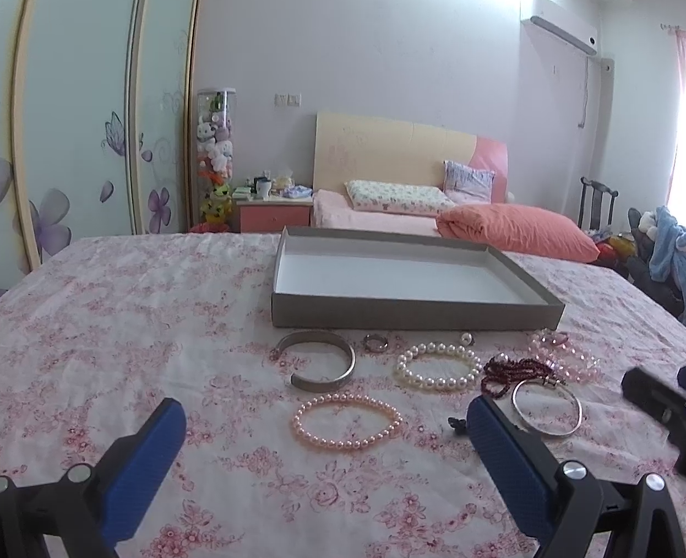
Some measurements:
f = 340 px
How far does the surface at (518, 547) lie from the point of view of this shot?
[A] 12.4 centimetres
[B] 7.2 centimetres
A
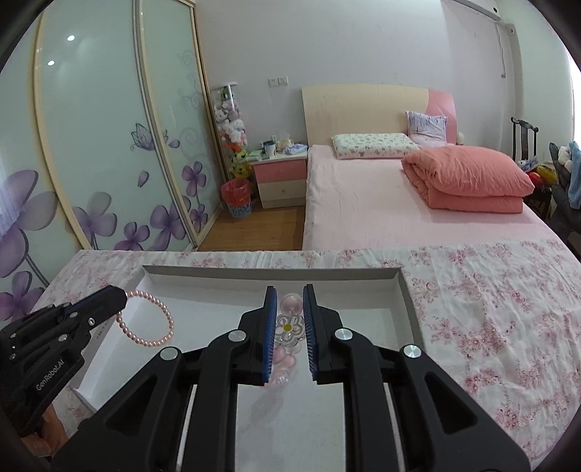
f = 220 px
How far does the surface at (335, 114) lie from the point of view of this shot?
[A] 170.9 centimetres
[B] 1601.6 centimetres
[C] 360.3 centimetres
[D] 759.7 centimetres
A
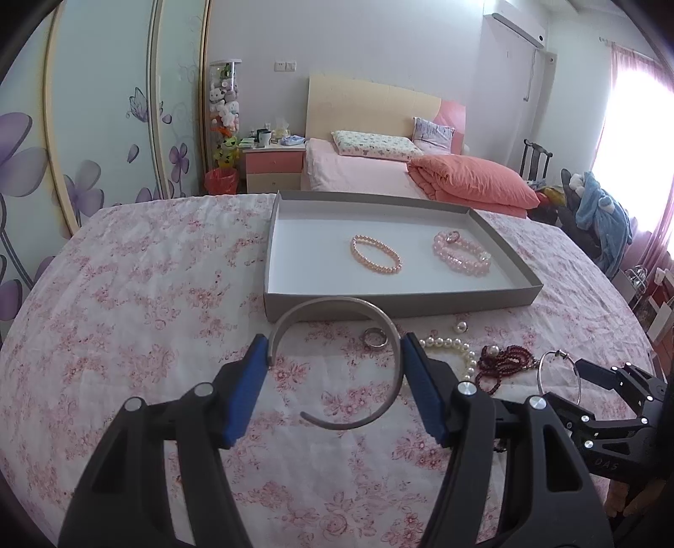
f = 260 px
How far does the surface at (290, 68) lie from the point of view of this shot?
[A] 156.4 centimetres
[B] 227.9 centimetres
A
